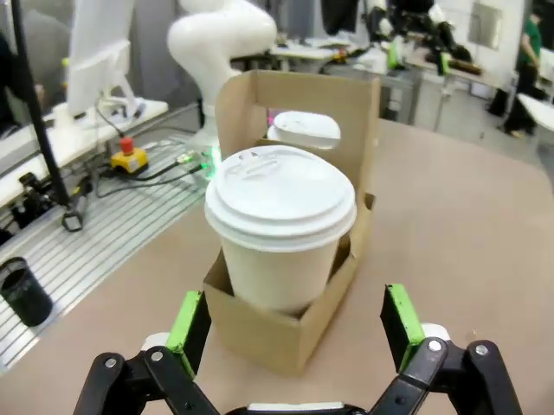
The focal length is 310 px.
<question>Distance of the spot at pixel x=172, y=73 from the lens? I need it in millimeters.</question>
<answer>3250</answer>
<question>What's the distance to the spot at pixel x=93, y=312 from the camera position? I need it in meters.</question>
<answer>0.297</answer>
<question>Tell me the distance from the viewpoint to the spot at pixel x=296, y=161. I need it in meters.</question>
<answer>0.189</answer>
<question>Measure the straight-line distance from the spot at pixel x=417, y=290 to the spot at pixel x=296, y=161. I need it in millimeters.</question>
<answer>233</answer>
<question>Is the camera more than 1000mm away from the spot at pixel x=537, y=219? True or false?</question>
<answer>False.</answer>
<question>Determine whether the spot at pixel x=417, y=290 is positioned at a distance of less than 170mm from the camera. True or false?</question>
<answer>False.</answer>
